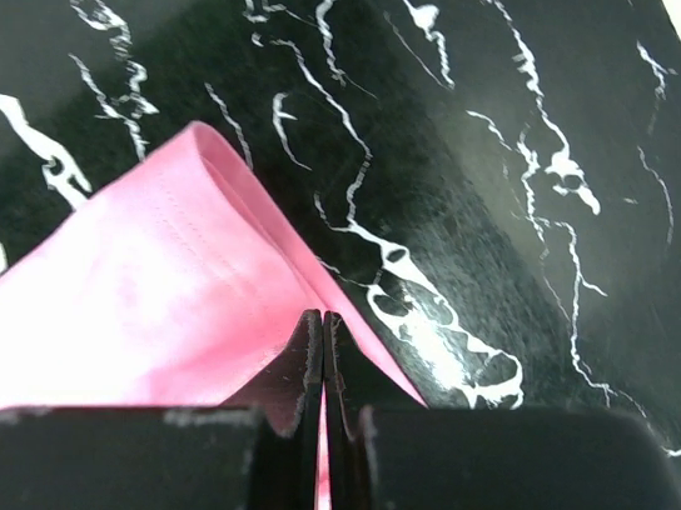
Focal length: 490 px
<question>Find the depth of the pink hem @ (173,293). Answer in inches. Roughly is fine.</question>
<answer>7 inches</answer>
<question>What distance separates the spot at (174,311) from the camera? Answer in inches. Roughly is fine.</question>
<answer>7 inches</answer>
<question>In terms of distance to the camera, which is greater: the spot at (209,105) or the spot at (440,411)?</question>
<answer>the spot at (209,105)</answer>
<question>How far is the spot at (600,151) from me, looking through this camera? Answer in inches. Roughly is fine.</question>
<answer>7 inches</answer>
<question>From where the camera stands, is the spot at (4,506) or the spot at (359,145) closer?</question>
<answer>the spot at (4,506)</answer>
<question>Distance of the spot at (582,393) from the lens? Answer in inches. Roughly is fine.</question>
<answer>8 inches</answer>
